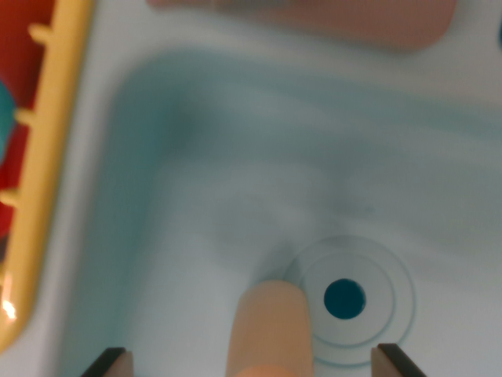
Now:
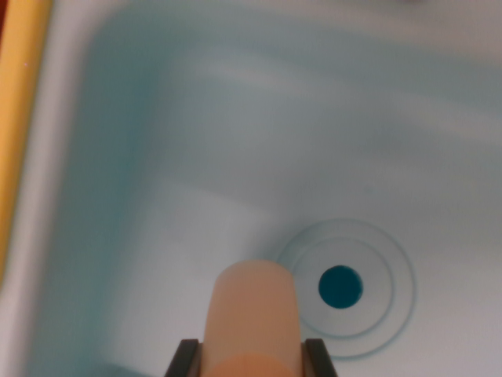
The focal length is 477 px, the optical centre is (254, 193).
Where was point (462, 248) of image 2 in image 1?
[458, 260]
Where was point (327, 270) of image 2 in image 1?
[332, 283]
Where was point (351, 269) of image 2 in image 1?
[355, 282]
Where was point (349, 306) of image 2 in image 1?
[353, 317]
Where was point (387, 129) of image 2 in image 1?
[384, 150]
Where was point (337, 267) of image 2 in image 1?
[341, 280]
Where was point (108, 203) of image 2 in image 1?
[127, 229]
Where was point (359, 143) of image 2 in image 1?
[358, 164]
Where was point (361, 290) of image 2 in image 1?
[364, 302]
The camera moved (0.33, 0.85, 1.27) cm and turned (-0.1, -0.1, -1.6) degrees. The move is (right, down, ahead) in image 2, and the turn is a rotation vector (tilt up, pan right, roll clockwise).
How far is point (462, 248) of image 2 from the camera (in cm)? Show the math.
Same point in image 1: (458, 260)
Lens distortion: small
With the camera's turn undone = (458, 260) rotated by (0.1, 0.1, 1.6) degrees = (457, 265)
Disparity in y = 265 - 248 = 17 px
Pixels from centre = 265 - 193 = 72 px
Depth = (focal length × move down - pixels from centre × move ahead) / disparity = (477 × 0.85 - 72 × 1.27) / 17 = (405.45 - 91.44) / 17 = 314.01 / 17 = 18.5 cm
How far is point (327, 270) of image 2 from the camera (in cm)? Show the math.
Same point in image 1: (332, 283)
Lens distortion: small
With the camera's turn undone = (332, 283) rotated by (0.1, 0.1, 1.6) degrees = (330, 284)
Disparity in y = 284 - 270 = 14 px
Pixels from centre = 284 - 193 = 91 px
Depth = (focal length × move down - pixels from centre × move ahead) / disparity = (477 × 0.85 - 91 × 1.27) / 14 = (405.45 - 115.57) / 14 = 289.88 / 14 = 20.7 cm
